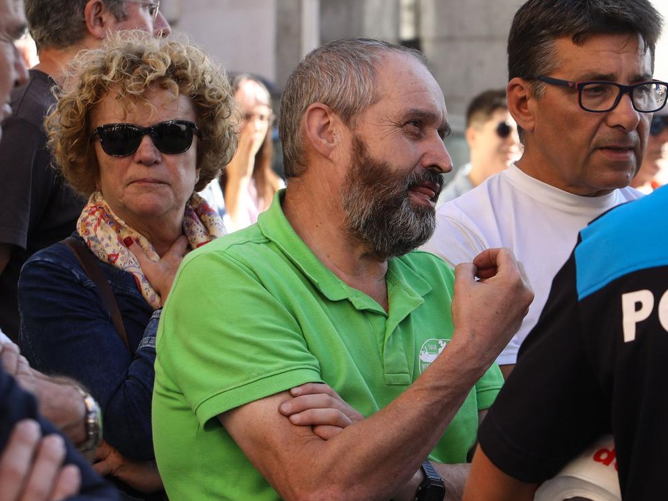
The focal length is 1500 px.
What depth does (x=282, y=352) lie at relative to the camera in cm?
282

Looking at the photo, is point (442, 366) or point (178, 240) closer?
point (442, 366)

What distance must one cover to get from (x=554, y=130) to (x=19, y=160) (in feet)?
4.53

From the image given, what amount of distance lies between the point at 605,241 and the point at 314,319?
788 mm

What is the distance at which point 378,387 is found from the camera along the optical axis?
301 centimetres

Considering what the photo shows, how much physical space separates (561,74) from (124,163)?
1.14 m

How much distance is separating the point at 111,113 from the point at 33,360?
0.69 m

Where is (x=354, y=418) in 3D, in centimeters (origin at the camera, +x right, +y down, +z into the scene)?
(4, 32, 281)

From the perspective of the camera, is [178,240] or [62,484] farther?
[178,240]

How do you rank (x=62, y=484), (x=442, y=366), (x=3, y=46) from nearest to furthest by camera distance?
(x=62, y=484), (x=3, y=46), (x=442, y=366)

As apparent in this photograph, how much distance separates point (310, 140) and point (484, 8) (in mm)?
13479

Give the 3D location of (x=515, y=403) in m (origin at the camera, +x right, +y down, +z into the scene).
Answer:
(0.30, 0.25, 2.44)

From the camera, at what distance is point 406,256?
3332 millimetres

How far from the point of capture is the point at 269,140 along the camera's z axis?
8458mm

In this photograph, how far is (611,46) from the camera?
3847 mm

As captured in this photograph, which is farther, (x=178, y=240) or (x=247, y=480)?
(x=178, y=240)

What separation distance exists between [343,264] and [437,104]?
42 cm

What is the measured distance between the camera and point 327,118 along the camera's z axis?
3.21m

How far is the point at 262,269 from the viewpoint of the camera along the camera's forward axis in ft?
9.76

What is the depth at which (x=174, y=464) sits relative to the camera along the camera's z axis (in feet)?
9.75

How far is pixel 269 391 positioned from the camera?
277 centimetres

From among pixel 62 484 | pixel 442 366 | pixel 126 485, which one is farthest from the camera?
pixel 126 485

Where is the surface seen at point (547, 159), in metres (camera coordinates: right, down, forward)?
(0.55, -0.23, 3.87)
